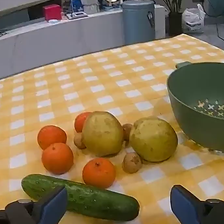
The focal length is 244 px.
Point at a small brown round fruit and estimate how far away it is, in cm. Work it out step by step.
Position in the image: (131, 163)
Edge pixels: (132, 151), (132, 173)
Apparent size = 173 - 151 = 22 px
Real size ≈ 3.1 cm
Depth = focal length × real size / apparent size = 244 × 3.1 / 22 = 34.4 cm
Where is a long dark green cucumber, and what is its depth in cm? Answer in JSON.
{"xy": [81, 197], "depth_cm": 27.5}
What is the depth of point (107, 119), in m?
0.352
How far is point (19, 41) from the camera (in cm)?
164.0
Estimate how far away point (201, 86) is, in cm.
45.3
